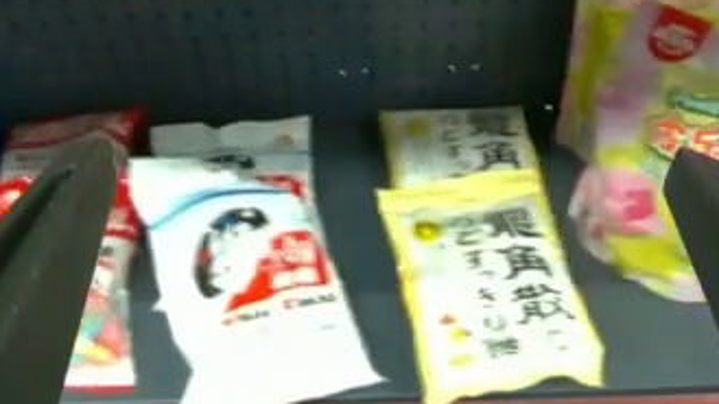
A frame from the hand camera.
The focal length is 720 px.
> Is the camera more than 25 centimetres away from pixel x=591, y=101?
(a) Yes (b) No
(a)
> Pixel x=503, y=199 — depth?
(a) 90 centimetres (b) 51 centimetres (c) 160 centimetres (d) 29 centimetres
(b)
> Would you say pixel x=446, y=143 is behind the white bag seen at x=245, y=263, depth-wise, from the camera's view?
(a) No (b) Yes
(b)
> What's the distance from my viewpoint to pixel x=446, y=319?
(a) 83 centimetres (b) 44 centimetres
(b)
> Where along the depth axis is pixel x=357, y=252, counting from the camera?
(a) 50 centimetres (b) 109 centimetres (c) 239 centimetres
(a)
